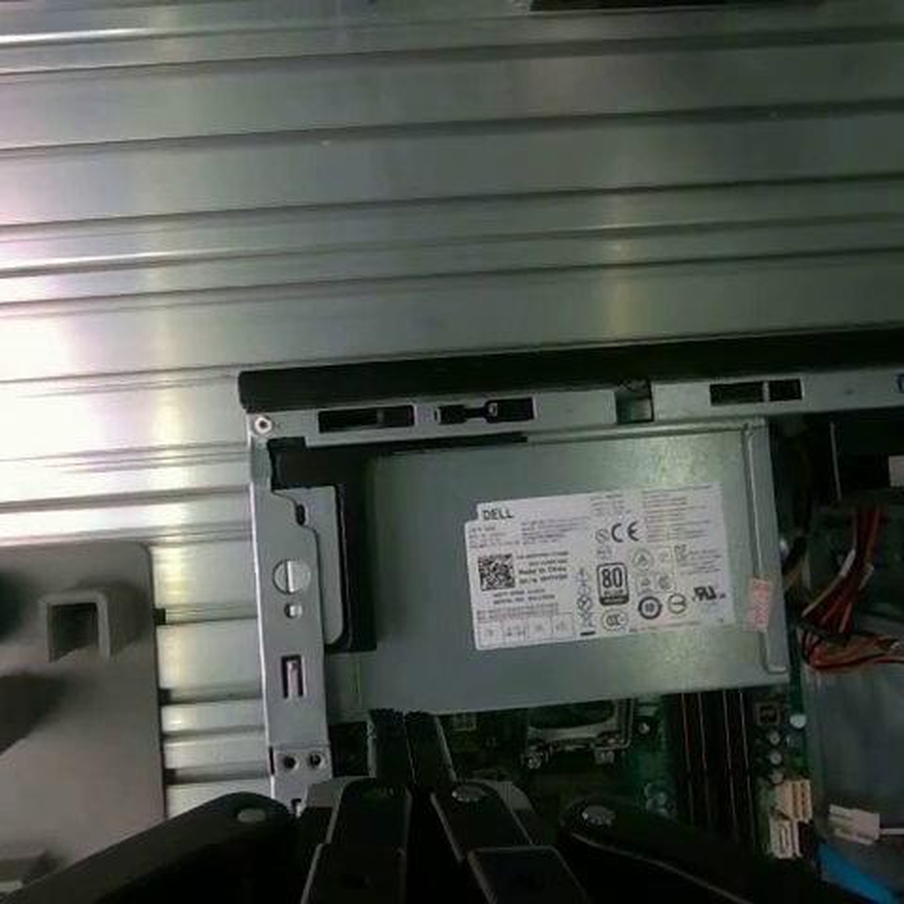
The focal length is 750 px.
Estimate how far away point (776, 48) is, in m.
0.39
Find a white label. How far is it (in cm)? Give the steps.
Position in the image: (586, 565)
Edge pixels: (468, 578), (725, 553)
Apparent size = √((725 − 468)² + (578 − 553)²) = 258 px
True size ≈ 7.7 cm
Depth = focal length × true size ÷ apparent size = 750 × 7.7 ÷ 258 = 22.4 cm
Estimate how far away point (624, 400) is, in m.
0.21
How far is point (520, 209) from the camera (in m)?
0.38
